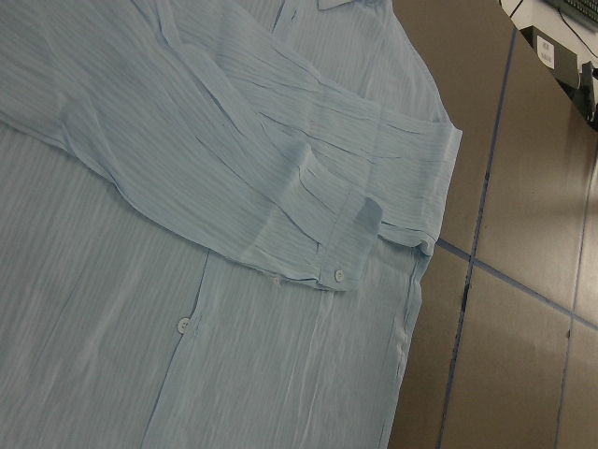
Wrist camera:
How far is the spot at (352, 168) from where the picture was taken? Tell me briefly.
The depth of the spot at (352, 168) is 47.0cm.

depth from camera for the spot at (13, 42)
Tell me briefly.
The camera is separated from the spot at (13, 42) by 27.7cm.

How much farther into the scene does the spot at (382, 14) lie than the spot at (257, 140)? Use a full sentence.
Along the depth axis, the spot at (382, 14) lies beyond the spot at (257, 140) by 11.2cm.

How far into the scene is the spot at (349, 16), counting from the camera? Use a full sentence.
The picture puts the spot at (349, 16) at a depth of 47.1cm.

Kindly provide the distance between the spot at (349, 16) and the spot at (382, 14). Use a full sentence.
Between the spot at (349, 16) and the spot at (382, 14), the distance is 5.6cm.

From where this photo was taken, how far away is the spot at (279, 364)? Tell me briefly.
The spot at (279, 364) lies at roughly 41.1cm from the camera.

